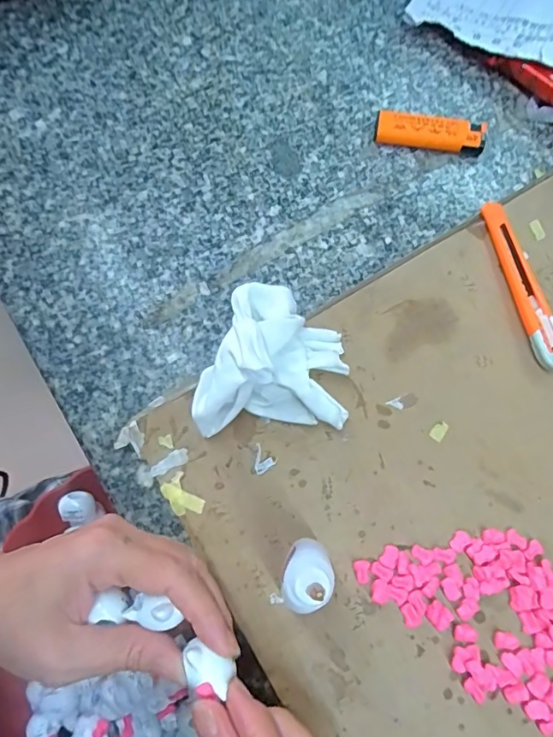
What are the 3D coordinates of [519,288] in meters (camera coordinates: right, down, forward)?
(0.159, -0.052, 0.323)

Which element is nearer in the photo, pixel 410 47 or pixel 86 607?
pixel 86 607

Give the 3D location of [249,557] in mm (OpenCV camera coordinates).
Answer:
(-15, 107, 279)

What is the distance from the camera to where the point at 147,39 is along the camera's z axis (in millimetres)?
410

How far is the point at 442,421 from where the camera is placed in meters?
0.302

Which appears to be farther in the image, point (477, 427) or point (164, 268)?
point (164, 268)

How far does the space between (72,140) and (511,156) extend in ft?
1.098

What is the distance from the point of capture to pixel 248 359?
26.1 centimetres

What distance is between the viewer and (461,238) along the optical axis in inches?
13.37

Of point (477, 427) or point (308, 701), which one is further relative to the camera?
point (477, 427)

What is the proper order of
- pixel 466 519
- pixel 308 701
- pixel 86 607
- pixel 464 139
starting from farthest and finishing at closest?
1. pixel 464 139
2. pixel 466 519
3. pixel 308 701
4. pixel 86 607

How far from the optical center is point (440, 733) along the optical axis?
0.828 feet

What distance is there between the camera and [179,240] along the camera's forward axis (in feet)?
1.157

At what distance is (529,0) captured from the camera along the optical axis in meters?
0.398

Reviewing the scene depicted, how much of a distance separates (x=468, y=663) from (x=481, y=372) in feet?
0.536

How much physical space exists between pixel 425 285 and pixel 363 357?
0.220 ft

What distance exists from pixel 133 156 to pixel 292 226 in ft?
0.440

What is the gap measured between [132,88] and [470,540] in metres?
0.408

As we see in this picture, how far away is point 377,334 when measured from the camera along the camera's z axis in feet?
1.041

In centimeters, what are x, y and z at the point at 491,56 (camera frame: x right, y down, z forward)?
(16.8, -24.4, 38.4)

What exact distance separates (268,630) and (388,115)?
14.08 inches

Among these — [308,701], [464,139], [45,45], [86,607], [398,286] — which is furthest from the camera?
[45,45]

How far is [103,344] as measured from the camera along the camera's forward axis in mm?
328
